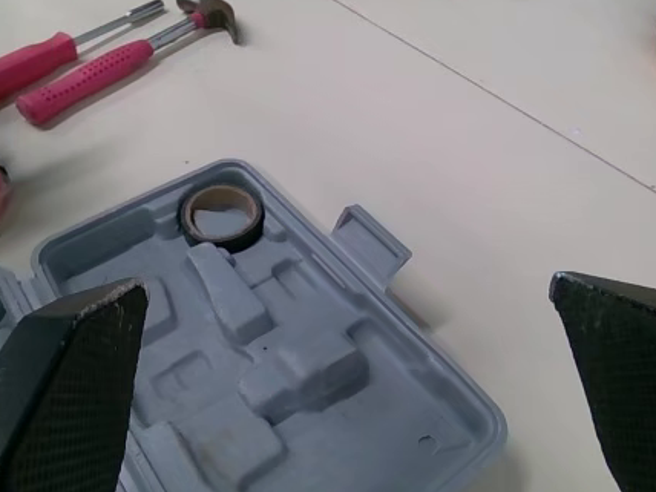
Q: Which side edge of the frame is the black tape roll closest to: right or left?
A: left
Q: Which side of centre, right or left, is the only one the black tape roll is present in?
A: left
